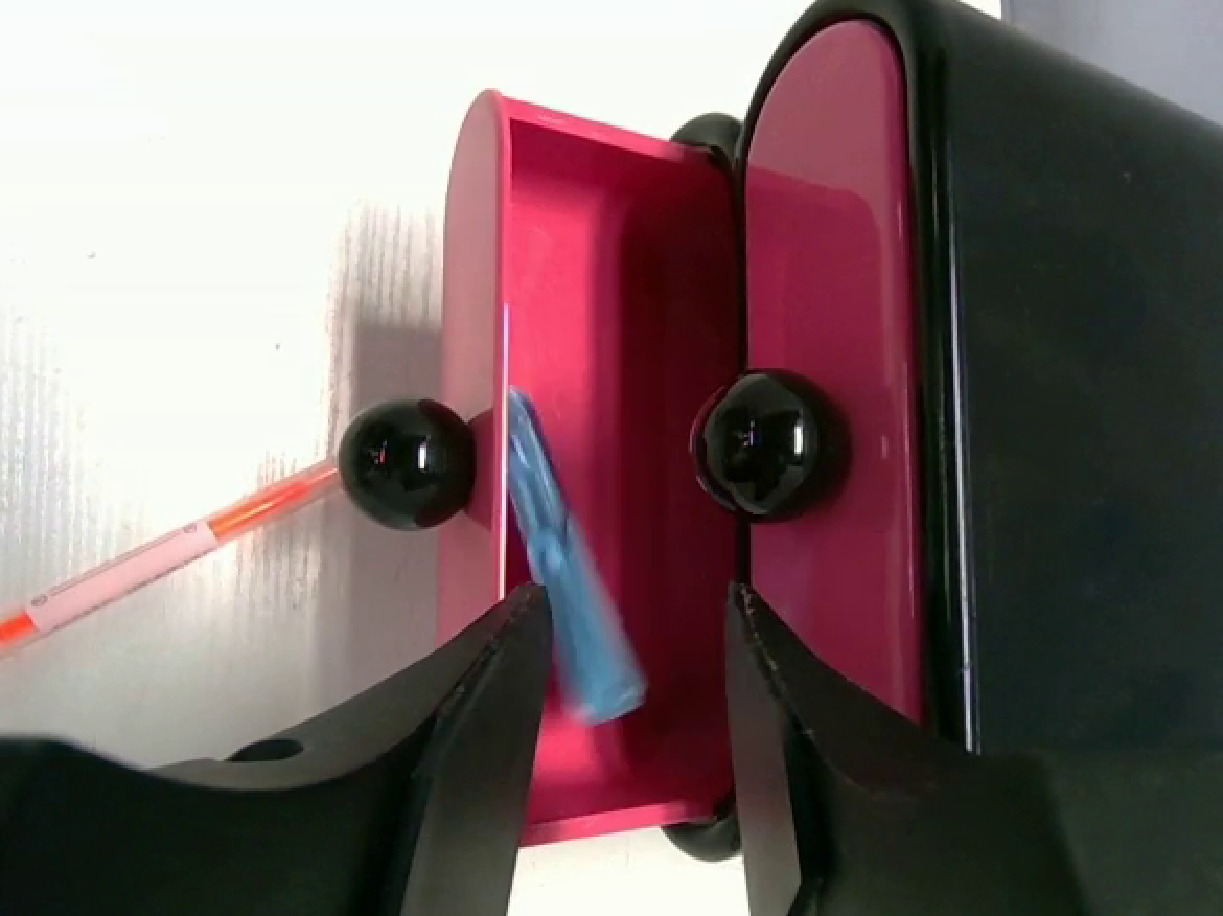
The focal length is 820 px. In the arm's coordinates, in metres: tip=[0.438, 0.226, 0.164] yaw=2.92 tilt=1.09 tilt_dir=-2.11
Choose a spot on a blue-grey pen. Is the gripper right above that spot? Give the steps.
Blue-grey pen: pixel (596, 659)
Going straight down, the gripper lands at: (425, 605)
Offset right in the image ~ 0.011 m
Offset up in the image ~ -0.013 m
Image right, in the arm's axes = (cos(yaw), sin(yaw)) = (cos(2.92), sin(2.92)) = (-0.976, 0.220)
Image up, in the arm's axes = (-sin(yaw), cos(yaw)) = (-0.220, -0.976)
Move = offset right * image right + offset up * image up = 0.011 * (-0.976, 0.220) + (-0.013) * (-0.220, -0.976) = (-0.008, 0.015) m
Target = tip + move = (0.438, 0.226) + (-0.008, 0.015) = (0.430, 0.241) m
Length of the move = sqrt((-0.008)**2 + 0.015**2) = 0.017 m
Lined up (within 0.02 m)? 0.017 < 0.02, so yes
